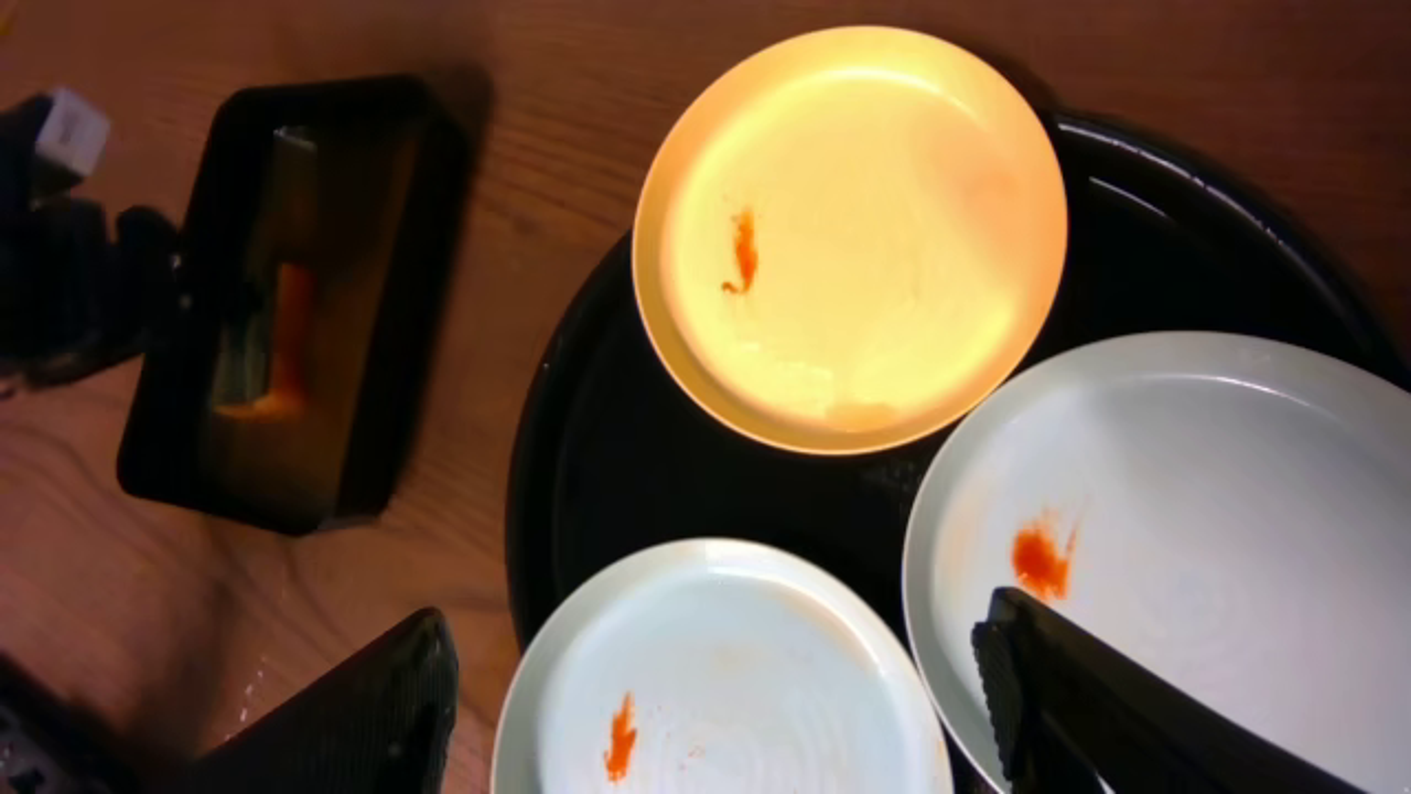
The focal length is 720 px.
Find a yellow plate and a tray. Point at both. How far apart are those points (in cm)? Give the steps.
Yellow plate: pixel (849, 234), depth ≈ 31.9 cm
Tray: pixel (633, 475), depth ≈ 35.2 cm
Offset across the image ≈ 14.8 cm
Depth offset = 35.2 - 31.9 = 3.3 cm
Total distance = √(offset across the image² + depth offset²) = √(14.8² + 3.3²) = 15.2 cm
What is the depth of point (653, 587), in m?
0.32
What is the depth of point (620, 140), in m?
0.40
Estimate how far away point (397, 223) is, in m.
0.39
